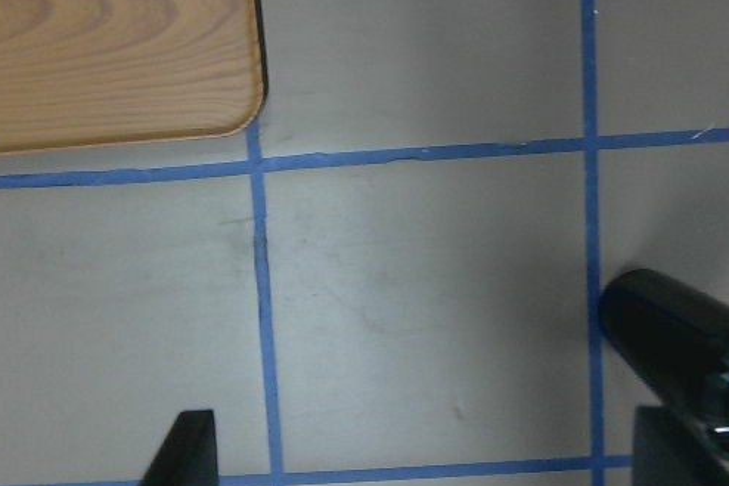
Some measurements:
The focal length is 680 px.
the tray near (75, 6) lateral offset from jaws = left: 22.0 cm
the tray forward offset from the fingertips along the gripper's pointing direction = 34.2 cm
